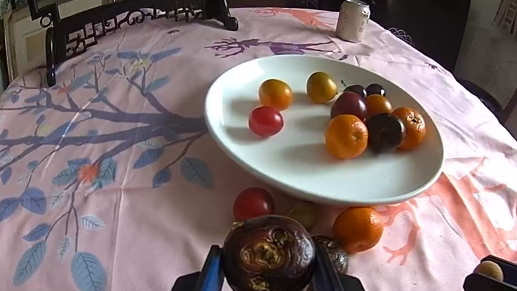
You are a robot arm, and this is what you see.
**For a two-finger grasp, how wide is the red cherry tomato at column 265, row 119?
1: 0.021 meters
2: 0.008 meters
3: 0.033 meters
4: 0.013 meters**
3

